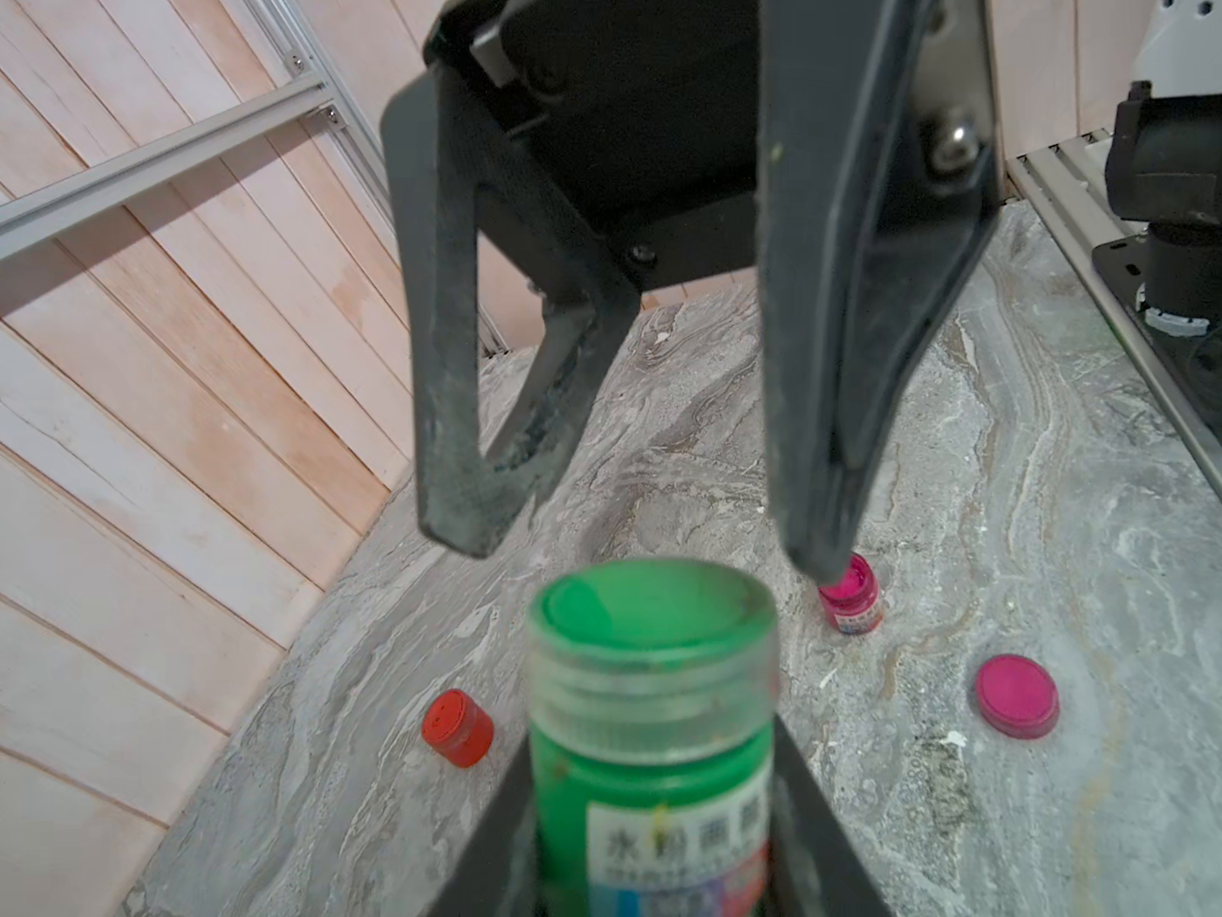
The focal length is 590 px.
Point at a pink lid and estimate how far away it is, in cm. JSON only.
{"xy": [1013, 686], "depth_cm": 27.2}
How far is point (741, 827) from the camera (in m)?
0.063
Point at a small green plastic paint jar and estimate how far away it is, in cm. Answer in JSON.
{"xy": [677, 820], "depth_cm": 6.1}
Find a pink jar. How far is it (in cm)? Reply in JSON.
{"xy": [851, 602], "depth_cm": 31.9}
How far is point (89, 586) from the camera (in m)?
0.453
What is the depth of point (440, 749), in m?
0.359
